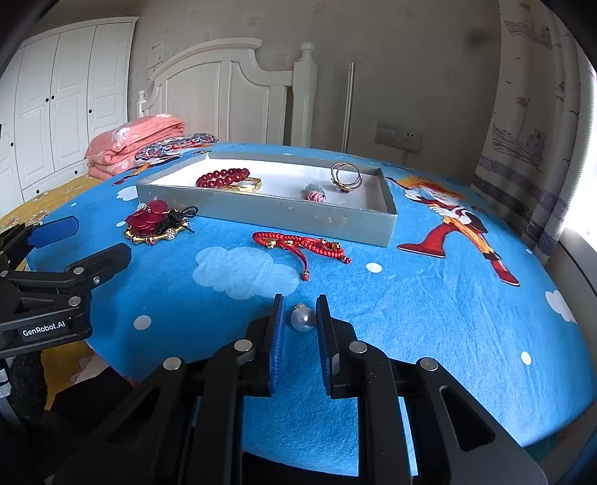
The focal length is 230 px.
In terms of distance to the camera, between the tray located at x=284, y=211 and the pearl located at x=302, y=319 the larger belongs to the tray.
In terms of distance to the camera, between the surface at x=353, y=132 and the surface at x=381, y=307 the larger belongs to the surface at x=353, y=132.
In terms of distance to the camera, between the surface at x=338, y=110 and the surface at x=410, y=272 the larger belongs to the surface at x=338, y=110.
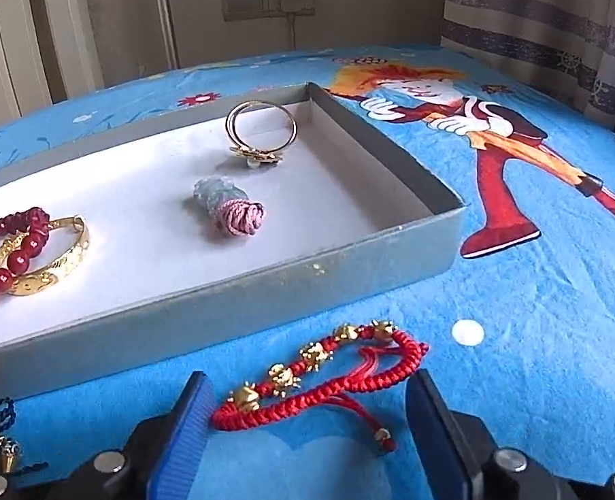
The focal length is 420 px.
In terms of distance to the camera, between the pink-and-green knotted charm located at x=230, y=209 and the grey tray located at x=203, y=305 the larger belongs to the pink-and-green knotted charm.
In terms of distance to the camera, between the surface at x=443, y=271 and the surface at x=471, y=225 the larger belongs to the surface at x=471, y=225.
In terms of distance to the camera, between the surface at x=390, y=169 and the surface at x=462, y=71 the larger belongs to the surface at x=462, y=71.
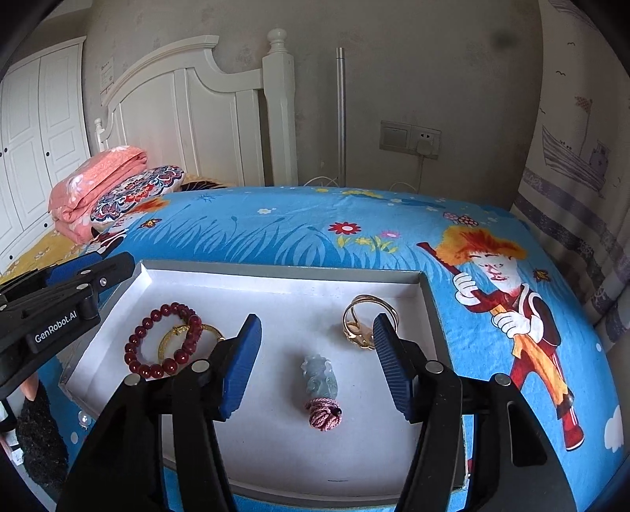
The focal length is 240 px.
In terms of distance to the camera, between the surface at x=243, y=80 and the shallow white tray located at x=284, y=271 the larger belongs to the surface at x=243, y=80.
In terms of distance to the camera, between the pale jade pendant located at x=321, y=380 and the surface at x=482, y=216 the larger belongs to the surface at x=482, y=216.
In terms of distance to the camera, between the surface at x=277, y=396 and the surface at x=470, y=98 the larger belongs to the surface at x=470, y=98.
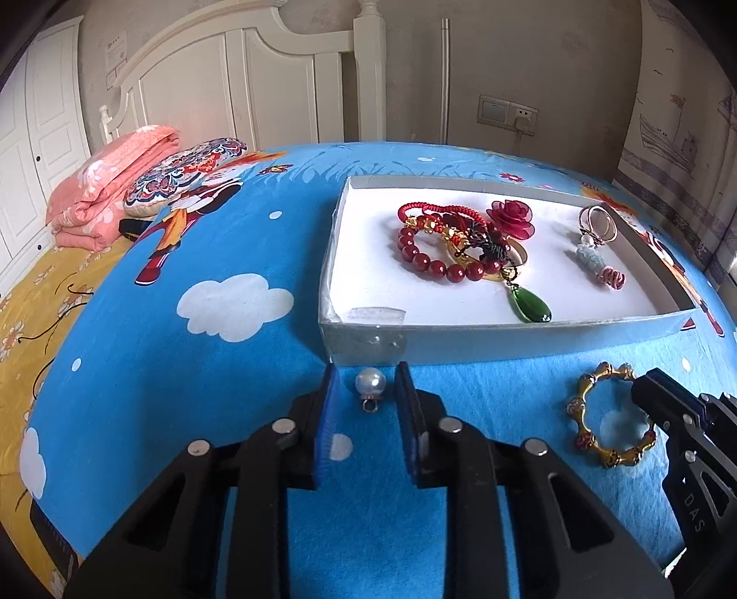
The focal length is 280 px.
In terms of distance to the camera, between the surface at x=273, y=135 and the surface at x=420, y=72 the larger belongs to the surface at x=273, y=135.
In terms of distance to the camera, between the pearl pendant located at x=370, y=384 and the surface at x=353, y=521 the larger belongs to the pearl pendant located at x=370, y=384.
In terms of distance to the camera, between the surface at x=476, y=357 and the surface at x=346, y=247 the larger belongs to the surface at x=346, y=247.
